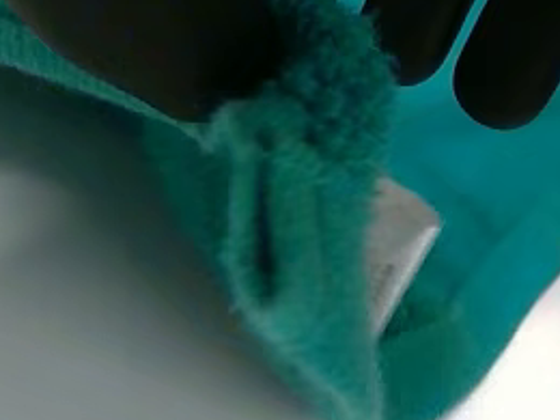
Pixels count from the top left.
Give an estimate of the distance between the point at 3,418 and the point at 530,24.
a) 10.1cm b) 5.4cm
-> a
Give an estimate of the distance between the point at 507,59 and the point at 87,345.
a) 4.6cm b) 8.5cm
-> b
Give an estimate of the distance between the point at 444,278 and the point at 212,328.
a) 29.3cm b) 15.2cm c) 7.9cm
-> c
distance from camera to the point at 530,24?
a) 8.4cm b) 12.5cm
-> b
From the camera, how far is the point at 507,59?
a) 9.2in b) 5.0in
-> b
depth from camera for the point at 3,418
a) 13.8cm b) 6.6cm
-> a
